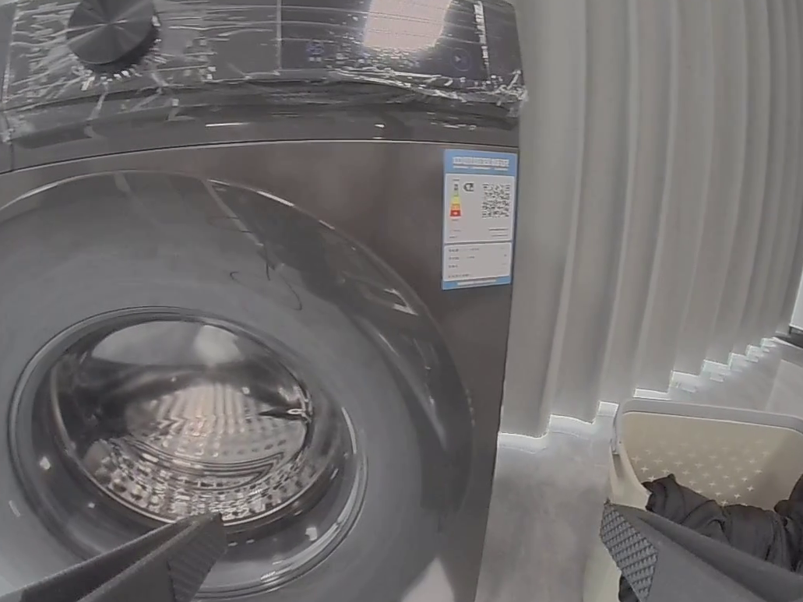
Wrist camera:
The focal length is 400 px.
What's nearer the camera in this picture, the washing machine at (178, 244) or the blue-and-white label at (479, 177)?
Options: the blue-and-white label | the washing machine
the washing machine
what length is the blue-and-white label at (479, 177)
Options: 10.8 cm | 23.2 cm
10.8 cm
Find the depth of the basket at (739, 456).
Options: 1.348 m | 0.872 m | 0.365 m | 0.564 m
0.564 m
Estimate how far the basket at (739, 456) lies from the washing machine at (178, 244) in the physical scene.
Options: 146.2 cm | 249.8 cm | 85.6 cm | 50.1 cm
85.6 cm
